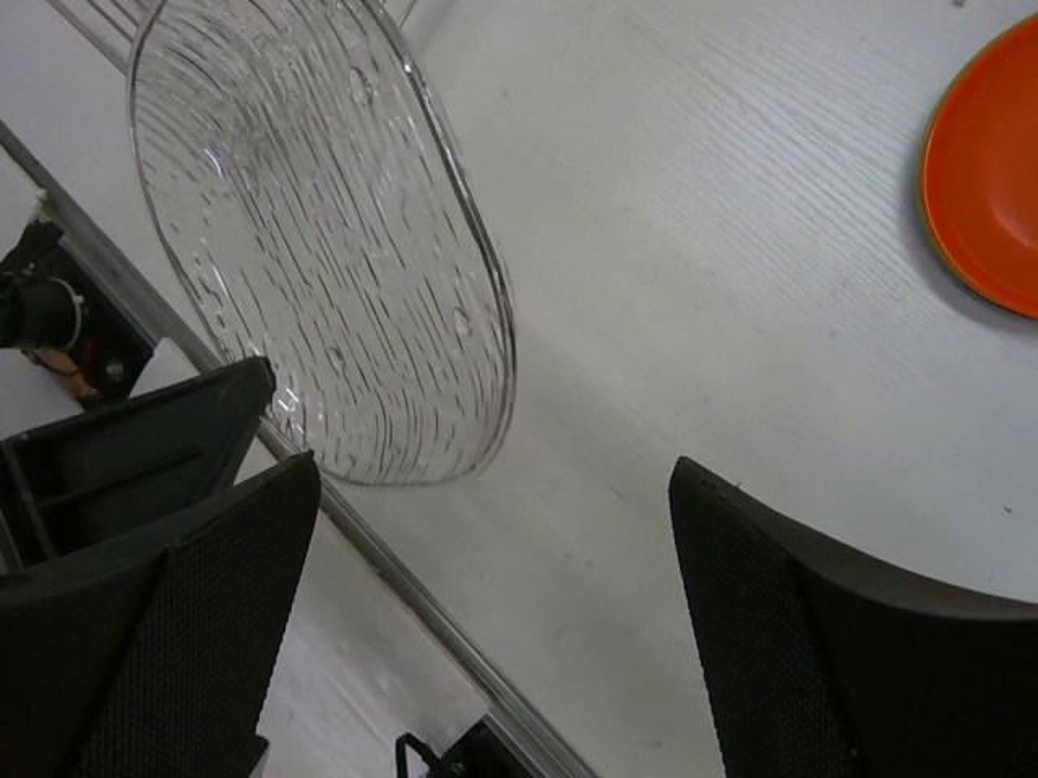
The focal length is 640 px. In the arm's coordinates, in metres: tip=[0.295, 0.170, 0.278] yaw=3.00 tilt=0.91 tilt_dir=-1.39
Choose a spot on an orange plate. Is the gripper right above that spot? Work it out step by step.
Orange plate: pixel (998, 177)
Where the gripper would land: (668, 411)
Offset right in the picture ≈ 0.164 m
Offset up in the picture ≈ 0.123 m
Picture right, in the arm's axes = (cos(yaw), sin(yaw)) = (cos(3.00), sin(3.00)) = (-0.990, 0.141)
Picture up, in the arm's axes = (-sin(yaw), cos(yaw)) = (-0.141, -0.990)
Move = offset right · picture right + offset up · picture up = 0.164 · (-0.990, 0.141) + 0.123 · (-0.141, -0.990) = (-0.180, -0.099) m
New position = tip + move = (0.295, 0.170) + (-0.180, -0.099) = (0.115, 0.071) m
Distance to move = √((-0.180)² + (-0.099)²) = 0.205 m
Lined up (within 0.02 m)? 0.205 ≥ 0.02, so no
